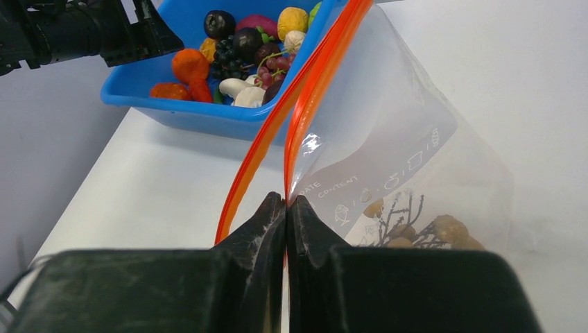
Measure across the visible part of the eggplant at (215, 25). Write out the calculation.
True span ≈ 6.3 cm
Endpoints: (204, 25), (235, 25)
Span in the image = 235 - 204 = 31 px
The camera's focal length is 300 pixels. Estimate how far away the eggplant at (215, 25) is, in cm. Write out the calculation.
Depth = focal length × true span / span in the image = 300 × 6.3 / 31 = 61.0 cm
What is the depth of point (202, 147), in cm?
52.8
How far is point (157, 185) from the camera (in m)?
0.529
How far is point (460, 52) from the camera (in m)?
0.406
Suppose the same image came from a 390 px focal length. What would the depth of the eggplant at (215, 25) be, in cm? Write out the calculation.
Depth = focal length × true span / span in the image = 390 × 6.3 / 31 = 79.3 cm
